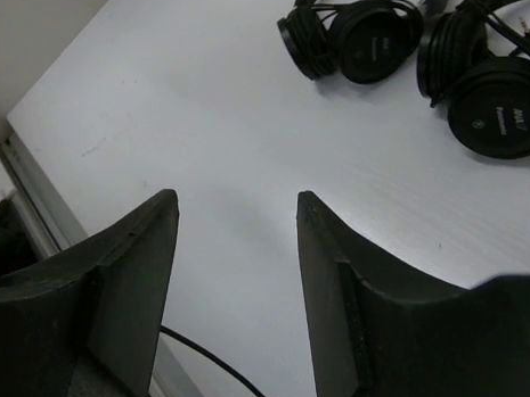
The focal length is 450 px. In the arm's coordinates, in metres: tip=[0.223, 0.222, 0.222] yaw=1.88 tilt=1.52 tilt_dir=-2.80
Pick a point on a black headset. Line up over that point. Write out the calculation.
Black headset: pixel (514, 104)
Spot straight below the gripper: (398, 336)
Error right in the picture ≈ 0.109 m
Error up in the picture ≈ 0.115 m
Picture right, in the arm's axes = (cos(yaw), sin(yaw)) = (cos(1.88), sin(1.88)) = (-0.304, 0.953)
Picture up, in the arm's axes = (-sin(yaw), cos(yaw)) = (-0.953, -0.304)
Move = error right × picture right + error up × picture up = 0.109 × (-0.304, 0.953) + 0.115 × (-0.953, -0.304) = (-0.143, 0.069) m
Target = tip + move = (0.223, 0.222) + (-0.143, 0.069) = (0.080, 0.291) m
Length of the move = √((-0.143)² + 0.069²) = 0.159 m
Lined up already (within 0.02 m)? 0.159 ≥ 0.02, so no
